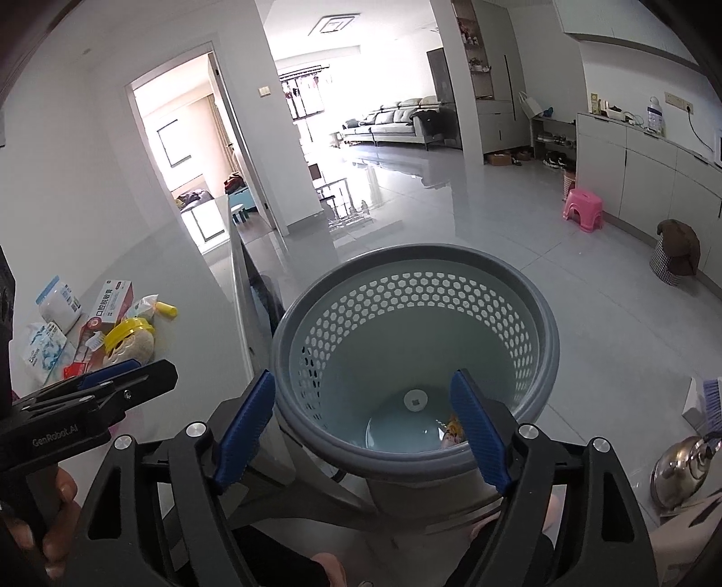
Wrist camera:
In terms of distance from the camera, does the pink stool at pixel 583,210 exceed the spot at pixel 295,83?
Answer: No
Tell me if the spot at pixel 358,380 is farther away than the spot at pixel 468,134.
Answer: No
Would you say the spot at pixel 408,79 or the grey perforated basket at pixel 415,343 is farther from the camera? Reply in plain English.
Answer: I'd go with the spot at pixel 408,79.
